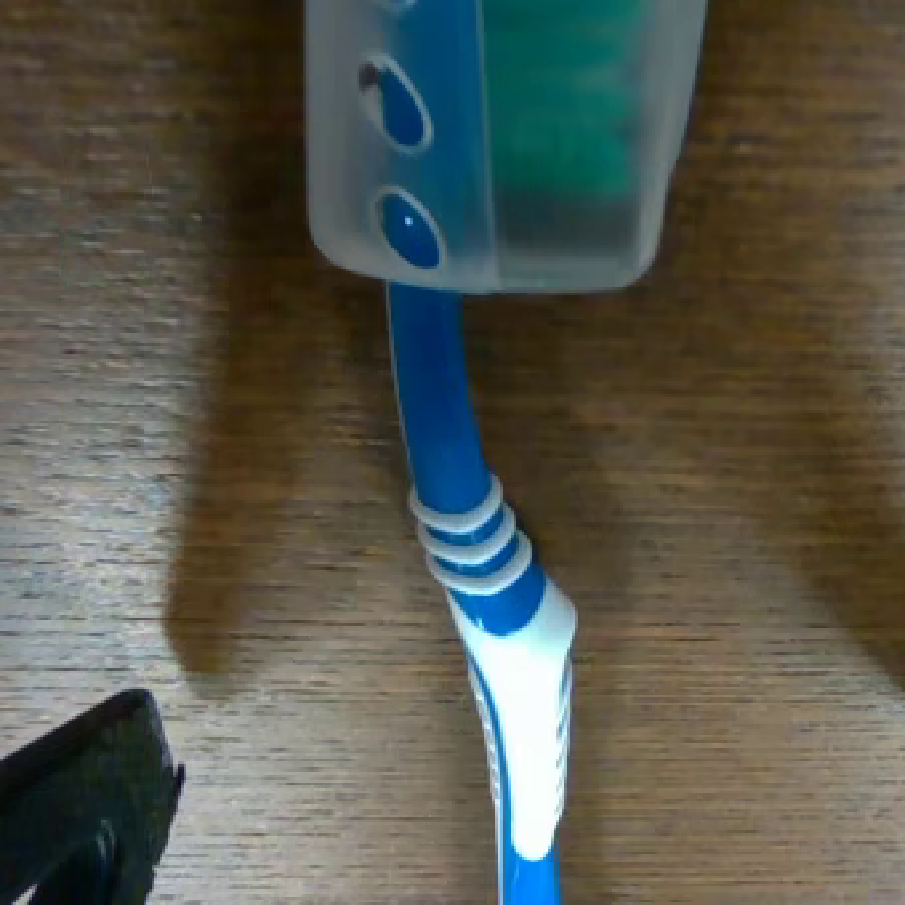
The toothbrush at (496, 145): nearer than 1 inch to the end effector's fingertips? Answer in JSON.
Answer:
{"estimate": false}
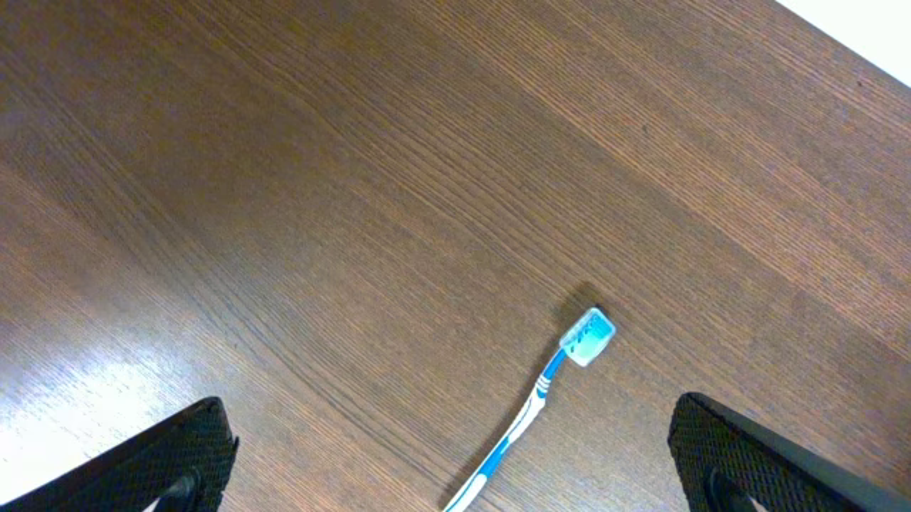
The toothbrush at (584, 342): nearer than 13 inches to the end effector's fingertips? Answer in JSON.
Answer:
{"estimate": true}
